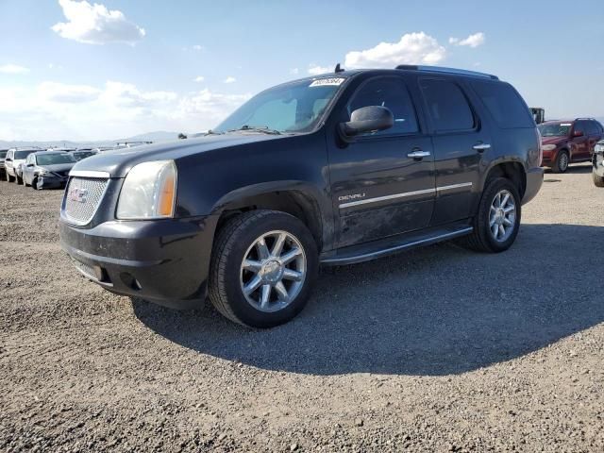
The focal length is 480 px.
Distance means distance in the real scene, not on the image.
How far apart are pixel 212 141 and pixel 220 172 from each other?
562 millimetres

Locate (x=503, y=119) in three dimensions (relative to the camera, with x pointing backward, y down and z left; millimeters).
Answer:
(-5473, -1213, -2281)

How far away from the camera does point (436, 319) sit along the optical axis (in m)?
3.60

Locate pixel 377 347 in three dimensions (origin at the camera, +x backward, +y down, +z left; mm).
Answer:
(-3156, 792, -496)

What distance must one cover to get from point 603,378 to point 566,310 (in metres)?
1.12

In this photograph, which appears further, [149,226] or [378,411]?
[149,226]

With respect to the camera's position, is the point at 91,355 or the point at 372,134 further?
the point at 372,134

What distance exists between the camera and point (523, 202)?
5.93 meters

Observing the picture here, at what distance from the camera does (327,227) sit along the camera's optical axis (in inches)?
149

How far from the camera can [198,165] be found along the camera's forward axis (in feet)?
10.3

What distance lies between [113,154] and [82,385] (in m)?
1.66

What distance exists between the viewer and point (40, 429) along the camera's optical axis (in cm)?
232

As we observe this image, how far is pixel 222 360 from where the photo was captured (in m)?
3.05

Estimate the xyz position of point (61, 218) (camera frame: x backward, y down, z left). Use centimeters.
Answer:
(-373, -6, 186)

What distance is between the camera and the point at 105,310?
3.91 metres

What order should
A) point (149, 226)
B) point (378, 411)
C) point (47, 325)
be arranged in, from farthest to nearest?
point (47, 325) > point (149, 226) > point (378, 411)

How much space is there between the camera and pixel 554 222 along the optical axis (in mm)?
7336

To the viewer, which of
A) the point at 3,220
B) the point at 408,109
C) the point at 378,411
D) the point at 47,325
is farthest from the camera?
the point at 3,220

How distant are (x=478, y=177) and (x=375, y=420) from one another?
343 cm

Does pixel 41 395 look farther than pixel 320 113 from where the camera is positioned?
No

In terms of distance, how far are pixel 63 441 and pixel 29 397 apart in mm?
556

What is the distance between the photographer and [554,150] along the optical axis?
1545 cm

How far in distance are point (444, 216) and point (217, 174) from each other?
256 centimetres
